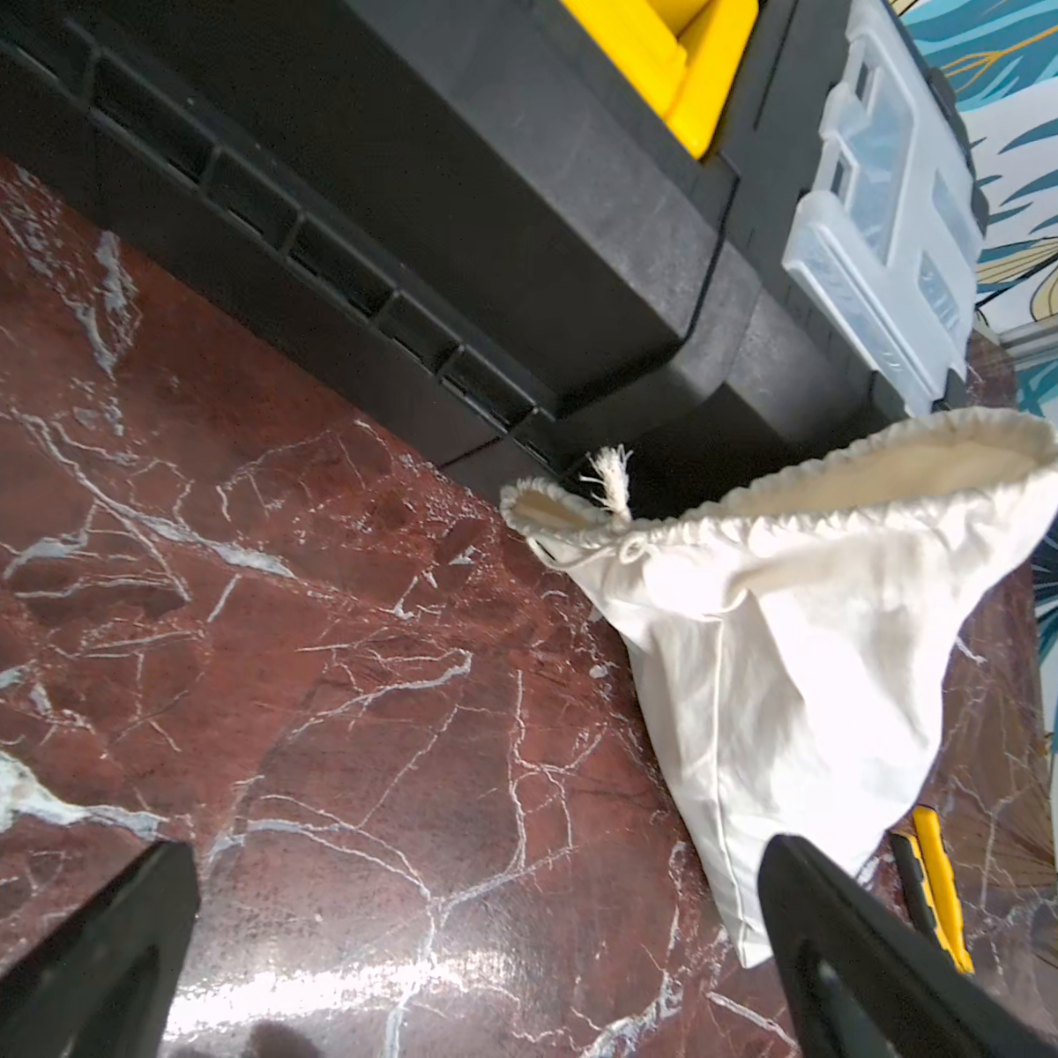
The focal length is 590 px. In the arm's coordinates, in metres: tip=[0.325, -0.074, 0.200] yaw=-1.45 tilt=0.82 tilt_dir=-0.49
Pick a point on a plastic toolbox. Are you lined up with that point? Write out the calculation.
Plastic toolbox: at (409, 178)
Spot straight below the gripper: (247, 726)
Error right in the picture: about 0.003 m
Error up in the picture: about 0.143 m
Picture right, in the arm's axes = (cos(yaw), sin(yaw)) = (cos(-1.45), sin(-1.45)) = (0.121, -0.993)
Picture up, in the arm's axes = (-sin(yaw), cos(yaw)) = (0.993, 0.121)
Move = error right * picture right + error up * picture up = 0.003 * (0.121, -0.993) + 0.143 * (0.993, 0.121) = (0.142, 0.014) m
New position = tip + move = (0.325, -0.074) + (0.142, 0.014) = (0.467, -0.060) m
Length of the move = sqrt(0.142^2 + 0.014^2) = 0.143 m
Lined up (within 0.02 m)? 0.143 >= 0.02, so no
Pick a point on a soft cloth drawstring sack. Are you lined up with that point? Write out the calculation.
Soft cloth drawstring sack: at (786, 604)
Spot straight below the gripper: (247, 726)
Error right in the picture: about 0.139 m
Error up in the picture: about 0.044 m
Picture right, in the arm's axes = (cos(yaw), sin(yaw)) = (cos(-1.45), sin(-1.45)) = (0.121, -0.993)
Picture up, in the arm's axes = (-sin(yaw), cos(yaw)) = (0.993, 0.121)
Move = error right * picture right + error up * picture up = 0.139 * (0.121, -0.993) + 0.044 * (0.993, 0.121) = (0.061, -0.133) m
New position = tip + move = (0.325, -0.074) + (0.061, -0.133) = (0.386, -0.207) m
Length of the move = sqrt(0.061^2 + (-0.133)^2) = 0.146 m
Lined up (within 0.02 m)? 0.146 >= 0.02, so no
